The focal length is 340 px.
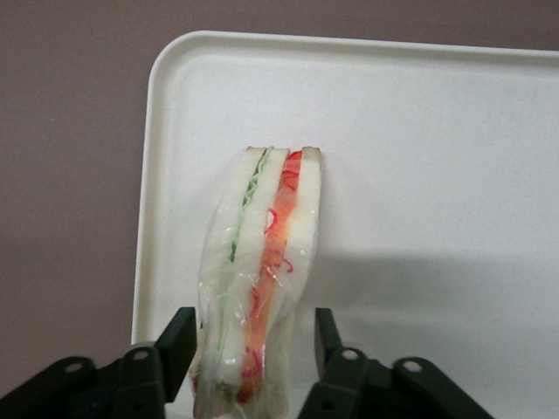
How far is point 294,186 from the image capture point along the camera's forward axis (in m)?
0.172

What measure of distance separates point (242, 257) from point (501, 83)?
186 millimetres

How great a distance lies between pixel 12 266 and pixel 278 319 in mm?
208

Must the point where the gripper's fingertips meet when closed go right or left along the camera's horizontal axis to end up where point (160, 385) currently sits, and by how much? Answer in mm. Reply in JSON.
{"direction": "left", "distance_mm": 21}

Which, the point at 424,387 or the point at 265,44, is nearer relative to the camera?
the point at 424,387

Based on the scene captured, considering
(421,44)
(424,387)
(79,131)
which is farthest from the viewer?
(79,131)

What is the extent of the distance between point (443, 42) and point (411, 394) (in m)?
0.199

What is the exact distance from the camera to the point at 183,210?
0.719 feet

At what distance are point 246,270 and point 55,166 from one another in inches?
6.76

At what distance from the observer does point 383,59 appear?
0.206 m

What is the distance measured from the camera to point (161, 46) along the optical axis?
21.9cm

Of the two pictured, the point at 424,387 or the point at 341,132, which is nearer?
the point at 424,387

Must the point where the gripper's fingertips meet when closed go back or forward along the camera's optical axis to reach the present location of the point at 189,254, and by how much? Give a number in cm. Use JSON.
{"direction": "forward", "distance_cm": 5.6}

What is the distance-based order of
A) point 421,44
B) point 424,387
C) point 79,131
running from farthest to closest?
1. point 79,131
2. point 421,44
3. point 424,387

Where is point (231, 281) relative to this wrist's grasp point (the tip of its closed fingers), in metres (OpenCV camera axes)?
(-0.009, -0.024, -0.023)

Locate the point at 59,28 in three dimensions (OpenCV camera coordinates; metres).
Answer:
(-0.147, -0.123, 0.223)

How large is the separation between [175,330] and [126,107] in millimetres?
159

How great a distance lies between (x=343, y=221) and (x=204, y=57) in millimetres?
136

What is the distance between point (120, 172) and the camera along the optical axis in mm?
225

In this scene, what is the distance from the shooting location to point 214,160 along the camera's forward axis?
0.709 ft

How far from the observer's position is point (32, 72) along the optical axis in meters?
0.226

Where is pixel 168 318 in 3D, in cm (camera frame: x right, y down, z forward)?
(-7.5, 6.9, 22.3)

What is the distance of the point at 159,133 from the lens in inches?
8.49

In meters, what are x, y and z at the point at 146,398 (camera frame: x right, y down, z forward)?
(-0.035, 0.047, 0.086)

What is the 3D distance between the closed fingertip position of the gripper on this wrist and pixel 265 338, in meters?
0.034

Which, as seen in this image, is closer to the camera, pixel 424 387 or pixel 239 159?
pixel 424 387

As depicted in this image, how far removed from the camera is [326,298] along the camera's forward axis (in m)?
0.214
